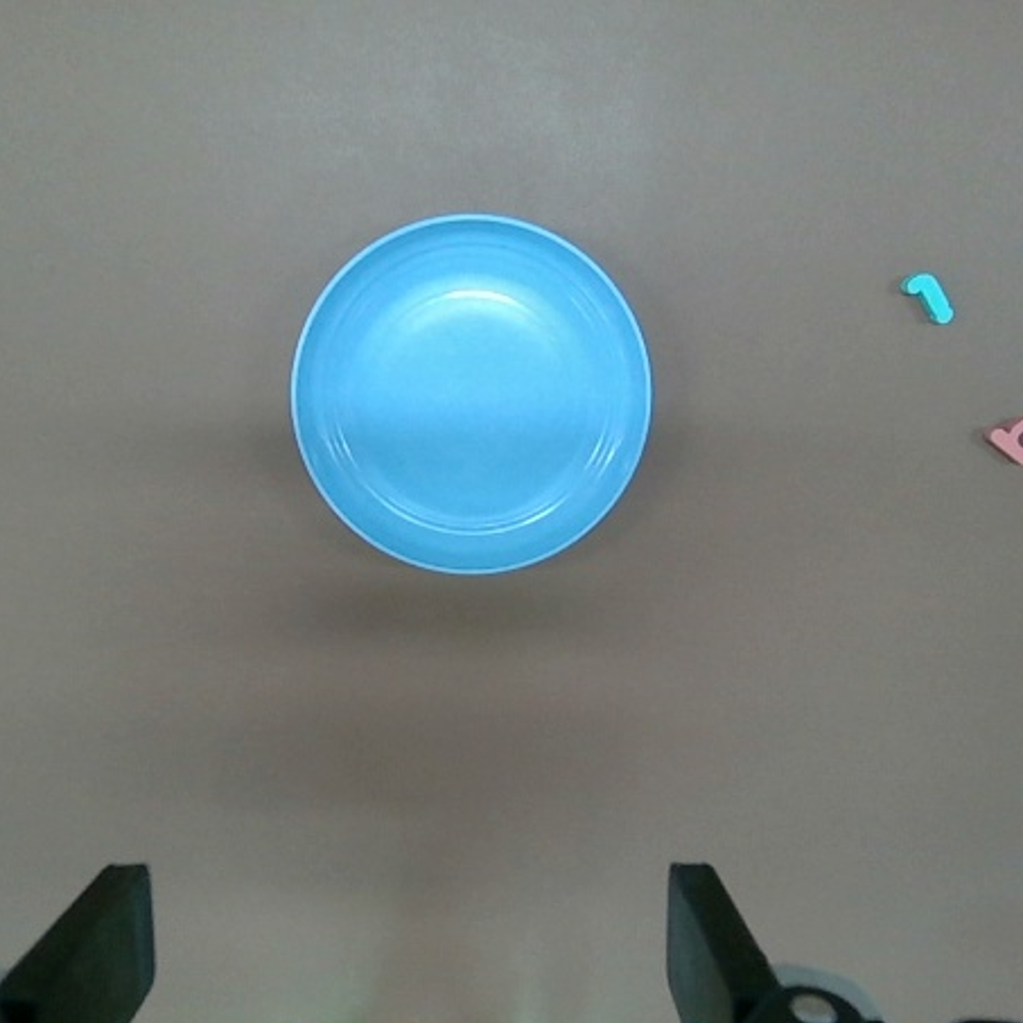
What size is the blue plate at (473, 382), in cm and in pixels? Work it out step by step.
Actual size ≈ 19.6 cm
Opposite edges: (470, 215), (470, 572)
Size in pixels = 572 − 215 = 357 px
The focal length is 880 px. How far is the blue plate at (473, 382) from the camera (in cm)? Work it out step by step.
Distance = focal length × actual size ÷ size in pixels = 880 × 19.6 ÷ 357 = 48.3 cm
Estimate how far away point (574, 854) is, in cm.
59.9
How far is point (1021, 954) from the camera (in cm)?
62.7
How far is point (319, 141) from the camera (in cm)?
46.1
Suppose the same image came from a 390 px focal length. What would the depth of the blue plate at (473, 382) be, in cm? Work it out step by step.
Distance = focal length × actual size ÷ size in pixels = 390 × 19.6 ÷ 357 = 21.4 cm
